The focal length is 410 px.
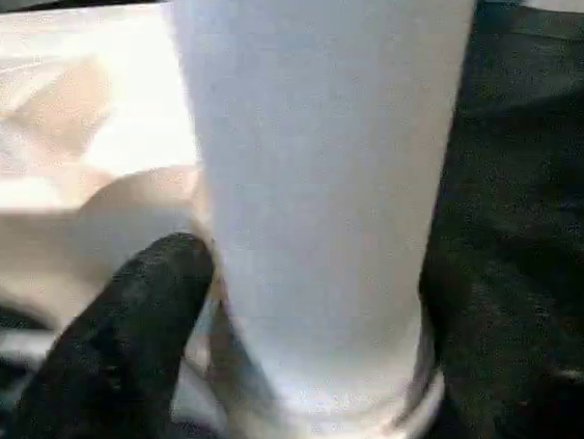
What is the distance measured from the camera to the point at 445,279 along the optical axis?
3.37 inches

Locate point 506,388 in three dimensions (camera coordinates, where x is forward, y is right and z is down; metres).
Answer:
(0.069, 0.036, 0.028)

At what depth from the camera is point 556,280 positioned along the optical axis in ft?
0.559

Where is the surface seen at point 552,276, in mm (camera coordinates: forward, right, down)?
(172, 108, 24)

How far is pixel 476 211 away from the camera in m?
0.209

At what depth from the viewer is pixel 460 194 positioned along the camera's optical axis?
0.721 feet

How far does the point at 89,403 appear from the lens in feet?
0.197

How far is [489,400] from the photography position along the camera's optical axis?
0.237ft

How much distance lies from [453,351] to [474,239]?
12.3 cm

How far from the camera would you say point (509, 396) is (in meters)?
0.068

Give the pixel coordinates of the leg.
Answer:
[308,175]

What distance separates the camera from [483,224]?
0.201 metres
